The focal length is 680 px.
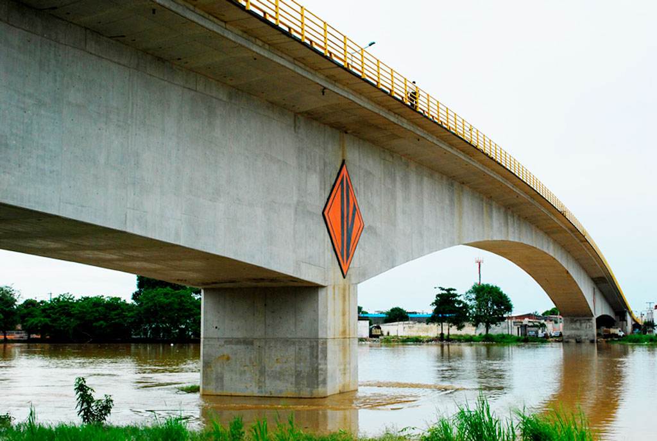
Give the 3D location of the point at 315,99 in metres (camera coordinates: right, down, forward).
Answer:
(-0.40, -3.64, 20.53)

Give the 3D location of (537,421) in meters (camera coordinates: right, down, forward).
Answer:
(3.30, 3.17, 10.75)

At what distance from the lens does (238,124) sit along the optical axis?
1864cm

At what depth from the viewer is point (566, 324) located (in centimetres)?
7500

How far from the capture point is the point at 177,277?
70.2ft

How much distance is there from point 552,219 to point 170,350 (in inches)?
1363

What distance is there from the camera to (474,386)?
83.5 ft

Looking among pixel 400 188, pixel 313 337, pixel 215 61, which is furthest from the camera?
pixel 400 188

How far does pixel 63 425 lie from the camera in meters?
12.0

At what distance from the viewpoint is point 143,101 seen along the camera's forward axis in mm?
15508

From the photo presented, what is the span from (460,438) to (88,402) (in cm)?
743

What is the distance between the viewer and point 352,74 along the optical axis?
19797 millimetres

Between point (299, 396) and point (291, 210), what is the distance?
5615mm

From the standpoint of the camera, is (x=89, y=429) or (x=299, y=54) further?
(x=299, y=54)

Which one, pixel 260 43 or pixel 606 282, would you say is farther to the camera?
pixel 606 282

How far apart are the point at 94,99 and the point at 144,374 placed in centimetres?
2000

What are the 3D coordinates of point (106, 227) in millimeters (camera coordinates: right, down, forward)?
(-4608, 146, 14117)

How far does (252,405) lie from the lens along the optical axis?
63.0 feet

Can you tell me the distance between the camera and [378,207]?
84.3 ft

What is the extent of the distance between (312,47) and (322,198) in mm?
5607

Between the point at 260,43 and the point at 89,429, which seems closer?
the point at 89,429

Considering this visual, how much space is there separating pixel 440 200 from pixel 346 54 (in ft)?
41.6

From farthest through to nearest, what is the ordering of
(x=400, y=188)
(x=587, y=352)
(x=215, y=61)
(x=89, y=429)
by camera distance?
(x=587, y=352), (x=400, y=188), (x=215, y=61), (x=89, y=429)
